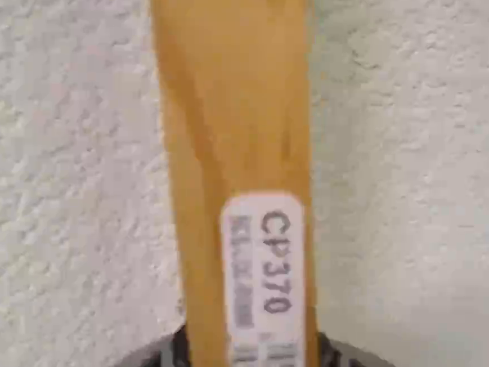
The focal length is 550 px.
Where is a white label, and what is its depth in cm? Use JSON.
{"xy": [264, 255], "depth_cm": 7.7}
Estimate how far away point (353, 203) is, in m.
0.173
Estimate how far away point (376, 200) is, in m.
0.177
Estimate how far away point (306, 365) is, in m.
0.083
